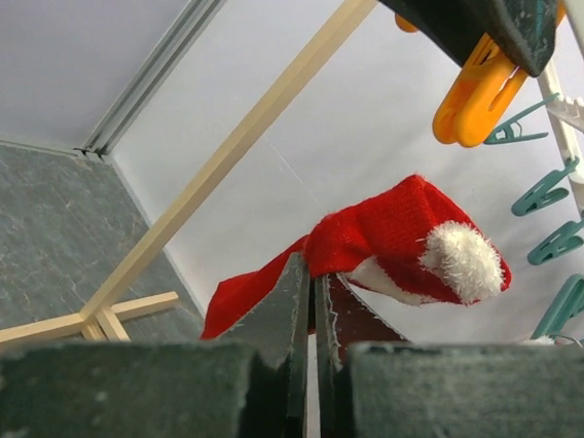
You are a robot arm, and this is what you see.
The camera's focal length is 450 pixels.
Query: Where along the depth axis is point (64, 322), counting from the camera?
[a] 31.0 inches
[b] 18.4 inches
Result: [b] 18.4 inches
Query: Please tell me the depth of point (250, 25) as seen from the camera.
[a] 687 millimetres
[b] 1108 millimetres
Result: [a] 687 millimetres
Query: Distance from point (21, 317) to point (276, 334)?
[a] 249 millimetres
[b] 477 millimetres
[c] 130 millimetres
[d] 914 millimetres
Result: [b] 477 millimetres
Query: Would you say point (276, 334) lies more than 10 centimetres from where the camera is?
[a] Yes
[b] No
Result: [b] No
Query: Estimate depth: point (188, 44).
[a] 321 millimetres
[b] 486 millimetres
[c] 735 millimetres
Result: [c] 735 millimetres
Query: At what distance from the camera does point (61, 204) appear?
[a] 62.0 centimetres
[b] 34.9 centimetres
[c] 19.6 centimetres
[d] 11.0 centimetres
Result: [a] 62.0 centimetres
